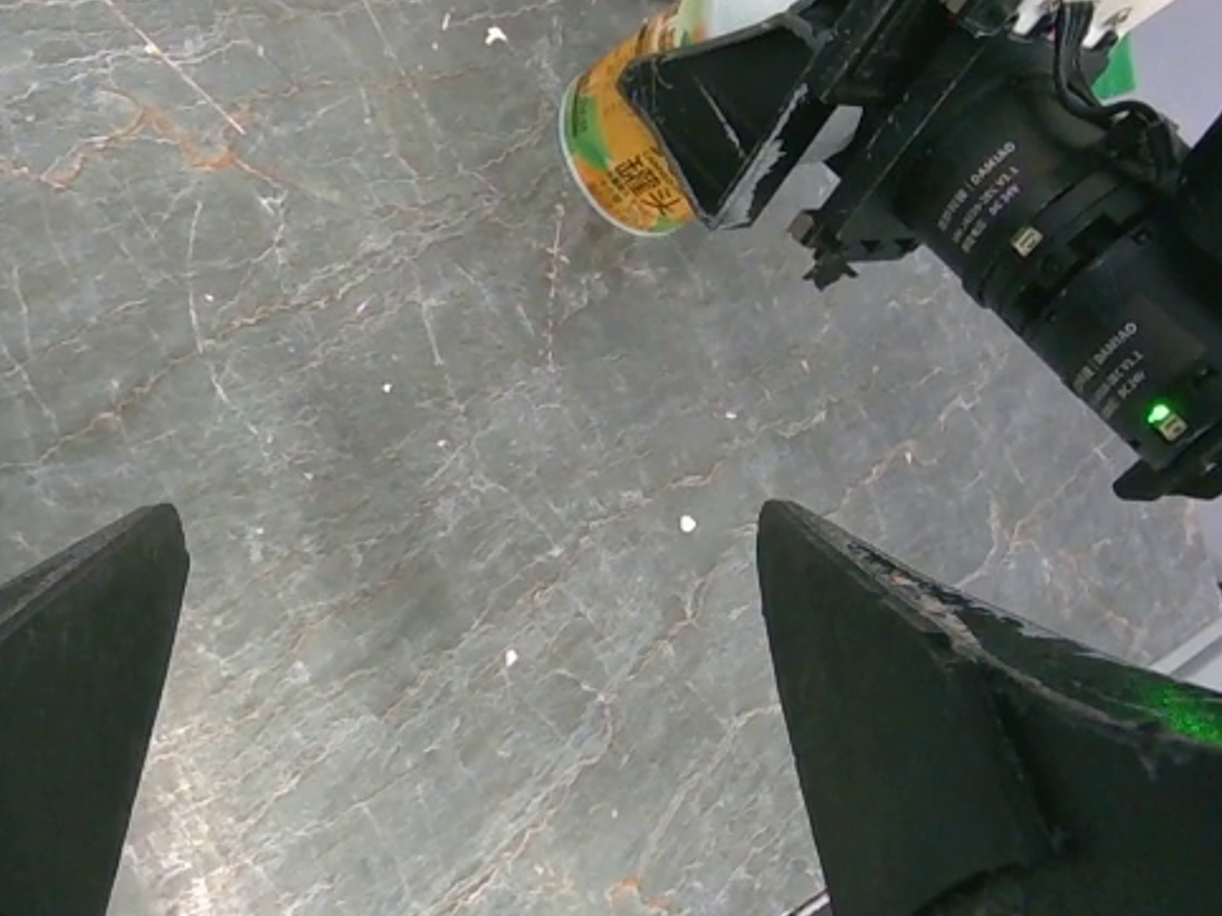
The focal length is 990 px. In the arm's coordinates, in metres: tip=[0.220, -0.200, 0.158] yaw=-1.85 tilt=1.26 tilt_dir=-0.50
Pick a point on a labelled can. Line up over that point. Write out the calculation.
Labelled can: at (621, 165)
Spot straight below the gripper: (169, 612)
Gap right in the picture ≈ 0.146 m
Gap up in the picture ≈ 0.170 m
Picture right, in the arm's axes = (cos(yaw), sin(yaw)) = (cos(-1.85), sin(-1.85)) = (-0.276, -0.961)
Picture up, in the arm's axes = (-sin(yaw), cos(yaw)) = (0.961, -0.276)
Move = gap right × picture right + gap up × picture up = 0.146 × (-0.276, -0.961) + 0.170 × (0.961, -0.276) = (0.123, -0.187) m
New position = tip + move = (0.220, -0.200) + (0.123, -0.187) = (0.343, -0.387) m
Length of the move = √(0.123² + (-0.187)²) = 0.224 m
Lined up before moving (within 0.02 m)? 0.224 ≥ 0.02, so no
